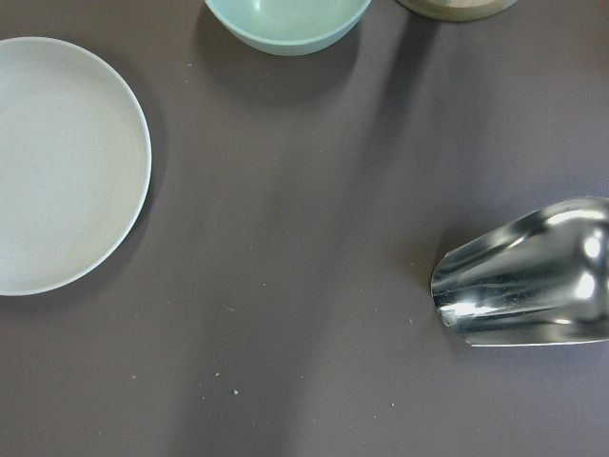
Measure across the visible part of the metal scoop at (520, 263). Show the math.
Real size ≈ 9.5 cm
Edge pixels: (520, 217), (520, 346)
Size in the image = 346 - 217 = 129 px
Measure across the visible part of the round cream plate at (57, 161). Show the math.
Real size ≈ 18.2 cm
Edge pixels: (76, 46), (76, 280)
Size in the image = 280 - 46 = 234 px
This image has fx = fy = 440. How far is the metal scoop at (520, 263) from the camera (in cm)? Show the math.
Depth = focal length × real size / size in the image = 440 × 9.5 / 129 = 32.4 cm
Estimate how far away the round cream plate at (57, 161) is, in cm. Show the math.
Depth = focal length × real size / size in the image = 440 × 18.2 / 234 = 34.2 cm
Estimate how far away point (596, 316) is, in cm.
31.4
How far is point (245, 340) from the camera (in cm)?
33.9
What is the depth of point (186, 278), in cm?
34.6
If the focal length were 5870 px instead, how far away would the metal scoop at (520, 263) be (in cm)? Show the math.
Depth = focal length × real size / size in the image = 5870 × 9.5 / 129 = 432.3 cm
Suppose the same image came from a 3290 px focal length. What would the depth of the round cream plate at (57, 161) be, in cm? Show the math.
Depth = focal length × real size / size in the image = 3290 × 18.2 / 234 = 255.9 cm
